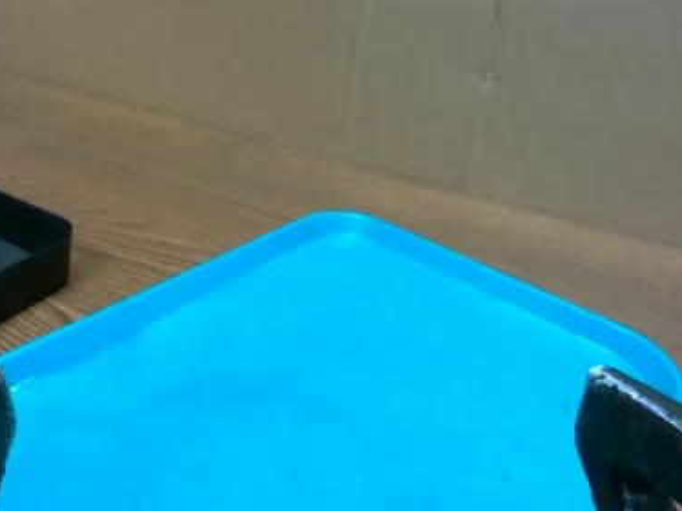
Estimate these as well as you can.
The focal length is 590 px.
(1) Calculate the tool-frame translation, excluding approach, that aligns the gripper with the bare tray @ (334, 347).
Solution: Right by 0.026 metres; down by 0.188 metres.
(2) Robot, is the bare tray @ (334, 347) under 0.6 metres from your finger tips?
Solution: Yes.
